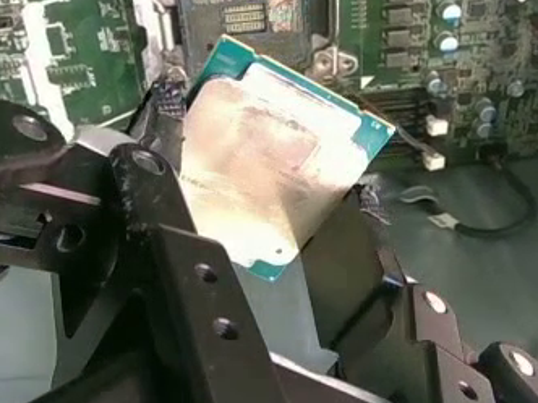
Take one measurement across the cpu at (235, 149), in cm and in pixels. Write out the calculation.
Physical size ≈ 4.0 cm
Opposite edges: (183, 120), (333, 204)
Size in pixels = √((333 − 183)² + (204 − 120)²) = 172 px
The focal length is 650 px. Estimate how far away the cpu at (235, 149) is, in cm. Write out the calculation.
Distance from the camera = focal length × physical size ÷ size in pixels = 650 × 4.0 ÷ 172 = 15.1 cm
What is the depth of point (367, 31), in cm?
29.6
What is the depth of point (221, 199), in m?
0.149
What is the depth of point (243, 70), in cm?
13.3
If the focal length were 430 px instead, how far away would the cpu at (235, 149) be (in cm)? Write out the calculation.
Distance from the camera = focal length × physical size ÷ size in pixels = 430 × 4.0 ÷ 172 = 10.0 cm
